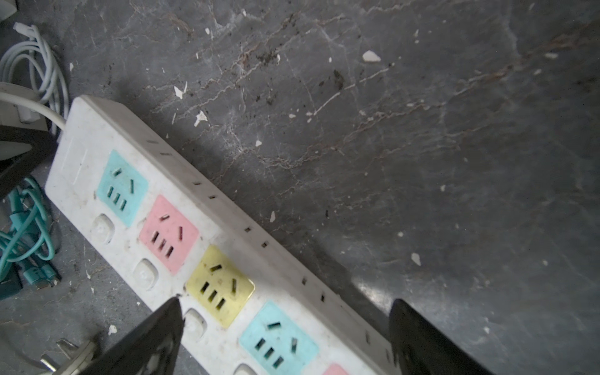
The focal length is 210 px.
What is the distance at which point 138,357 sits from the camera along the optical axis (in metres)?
0.07

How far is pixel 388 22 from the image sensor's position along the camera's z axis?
0.11 metres

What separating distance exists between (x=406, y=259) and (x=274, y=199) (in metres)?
0.08

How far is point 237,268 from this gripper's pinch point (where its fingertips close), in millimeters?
34

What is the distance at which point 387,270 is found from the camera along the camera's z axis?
11.9 cm

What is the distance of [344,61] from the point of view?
11.5 cm

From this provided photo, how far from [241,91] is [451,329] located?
0.576ft

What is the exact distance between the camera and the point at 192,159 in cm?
14.9

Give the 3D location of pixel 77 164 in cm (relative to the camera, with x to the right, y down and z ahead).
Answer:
(-14.0, -1.4, 13.9)

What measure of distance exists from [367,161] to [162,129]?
0.14 m

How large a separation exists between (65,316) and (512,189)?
36.2 centimetres

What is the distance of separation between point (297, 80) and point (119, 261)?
0.506ft

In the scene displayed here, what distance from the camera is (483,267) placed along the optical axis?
10.6 centimetres

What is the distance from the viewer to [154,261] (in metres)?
0.13

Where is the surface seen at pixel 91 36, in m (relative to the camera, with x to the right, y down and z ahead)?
(-0.153, -0.110, 0.163)

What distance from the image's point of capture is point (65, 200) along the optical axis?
0.14 m

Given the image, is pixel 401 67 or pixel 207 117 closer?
pixel 401 67

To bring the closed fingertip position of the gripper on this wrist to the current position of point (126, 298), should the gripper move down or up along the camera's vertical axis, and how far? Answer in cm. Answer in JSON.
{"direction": "down", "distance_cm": 3.8}

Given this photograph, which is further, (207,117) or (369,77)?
(207,117)

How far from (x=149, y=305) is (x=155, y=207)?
5.9 cm

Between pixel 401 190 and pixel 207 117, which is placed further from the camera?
pixel 207 117

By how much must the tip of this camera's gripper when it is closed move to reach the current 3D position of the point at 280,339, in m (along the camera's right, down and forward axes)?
(-0.005, 0.022, 0.013)

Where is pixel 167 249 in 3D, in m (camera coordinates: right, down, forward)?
(-0.072, 0.034, 0.124)

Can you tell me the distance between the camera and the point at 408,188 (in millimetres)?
113

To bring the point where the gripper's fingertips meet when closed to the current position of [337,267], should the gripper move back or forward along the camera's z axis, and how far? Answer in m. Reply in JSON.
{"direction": "forward", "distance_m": 0.032}
